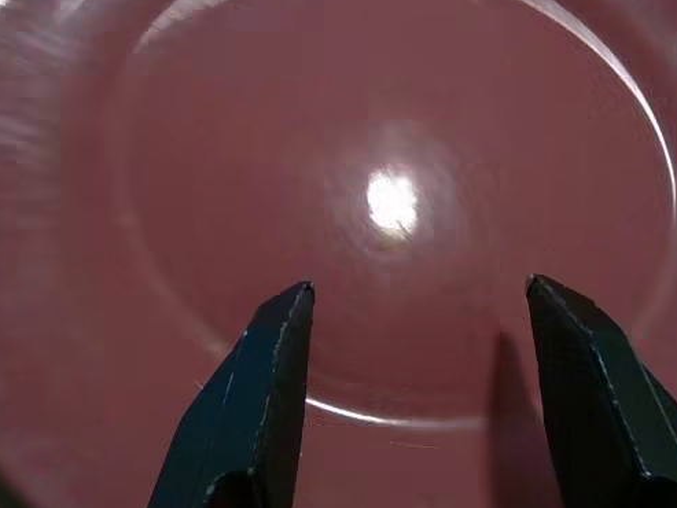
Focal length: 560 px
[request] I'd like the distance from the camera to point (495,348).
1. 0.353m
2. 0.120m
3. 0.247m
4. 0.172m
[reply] 2
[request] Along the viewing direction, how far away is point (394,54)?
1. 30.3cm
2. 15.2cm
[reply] 2
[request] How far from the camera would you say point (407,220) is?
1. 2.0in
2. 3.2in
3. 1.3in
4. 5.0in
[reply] 4
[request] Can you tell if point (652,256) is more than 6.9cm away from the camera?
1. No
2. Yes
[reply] 2
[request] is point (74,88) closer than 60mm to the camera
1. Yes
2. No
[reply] 2
